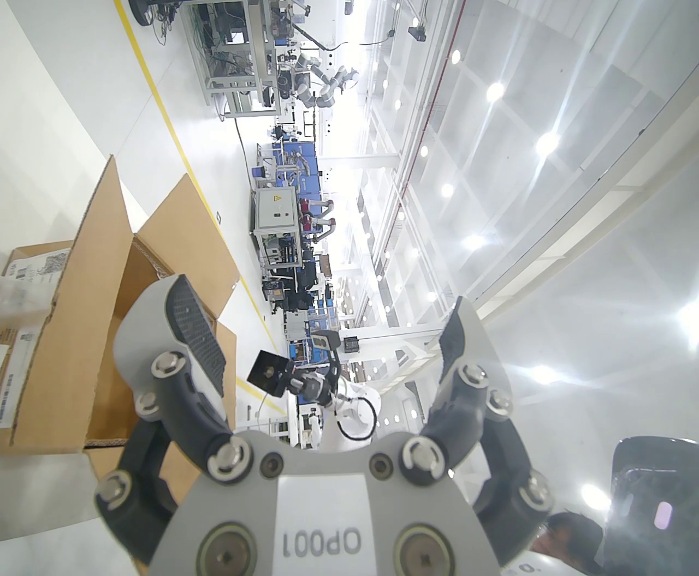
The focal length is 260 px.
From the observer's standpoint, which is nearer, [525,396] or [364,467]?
[364,467]

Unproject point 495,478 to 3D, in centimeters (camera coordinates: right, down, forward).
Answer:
(5.1, 6.0, 7.8)

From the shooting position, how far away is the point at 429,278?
5.71 m

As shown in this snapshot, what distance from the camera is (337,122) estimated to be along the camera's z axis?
660.7 centimetres

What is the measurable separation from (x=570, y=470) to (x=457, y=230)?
391.8 centimetres

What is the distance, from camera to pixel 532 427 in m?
3.46

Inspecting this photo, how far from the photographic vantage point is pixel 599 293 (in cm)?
259.3

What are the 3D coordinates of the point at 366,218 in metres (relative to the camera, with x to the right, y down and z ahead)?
(0.931, -1.924, 7.366)

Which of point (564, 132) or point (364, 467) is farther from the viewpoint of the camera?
point (564, 132)

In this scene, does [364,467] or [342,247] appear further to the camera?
[342,247]

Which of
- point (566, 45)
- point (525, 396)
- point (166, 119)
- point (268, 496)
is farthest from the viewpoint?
point (525, 396)

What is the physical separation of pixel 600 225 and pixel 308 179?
489.7 centimetres

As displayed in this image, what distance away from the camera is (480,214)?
4.26 meters

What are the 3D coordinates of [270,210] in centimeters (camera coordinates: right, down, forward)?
(-110.1, -134.5, 458.7)

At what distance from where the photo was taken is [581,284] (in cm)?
279.5

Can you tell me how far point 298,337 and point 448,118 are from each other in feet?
18.72

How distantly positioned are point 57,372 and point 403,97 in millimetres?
7205

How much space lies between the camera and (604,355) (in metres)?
2.53

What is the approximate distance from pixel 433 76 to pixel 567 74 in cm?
267.9

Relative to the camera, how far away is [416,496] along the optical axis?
0.202 feet

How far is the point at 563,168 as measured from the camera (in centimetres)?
272.0

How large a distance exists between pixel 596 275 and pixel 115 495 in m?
3.86

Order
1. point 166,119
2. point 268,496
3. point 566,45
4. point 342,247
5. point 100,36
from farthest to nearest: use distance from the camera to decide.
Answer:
point 342,247 > point 566,45 > point 166,119 > point 100,36 > point 268,496
